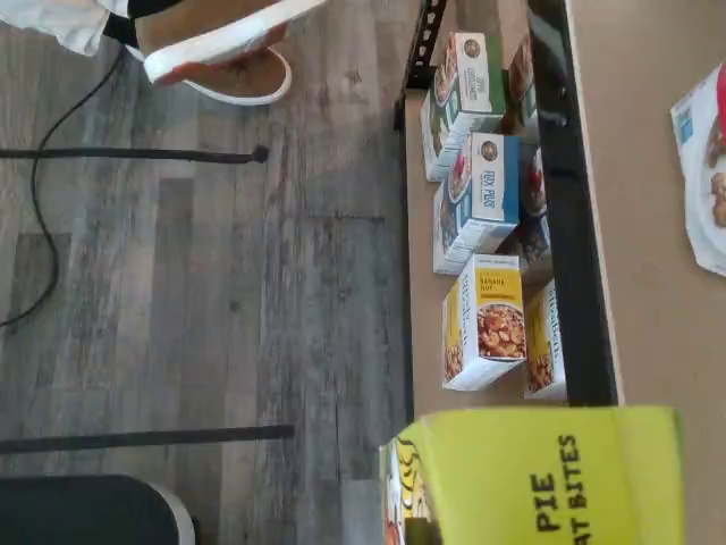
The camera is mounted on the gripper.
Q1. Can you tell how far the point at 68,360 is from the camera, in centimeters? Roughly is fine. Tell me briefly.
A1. The depth is 104 cm.

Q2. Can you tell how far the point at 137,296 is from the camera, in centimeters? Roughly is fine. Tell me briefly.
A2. The depth is 108 cm.

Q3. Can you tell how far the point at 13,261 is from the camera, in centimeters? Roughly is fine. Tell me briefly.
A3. The depth is 108 cm.

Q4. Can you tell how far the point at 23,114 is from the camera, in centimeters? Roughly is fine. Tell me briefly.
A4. The depth is 118 cm.

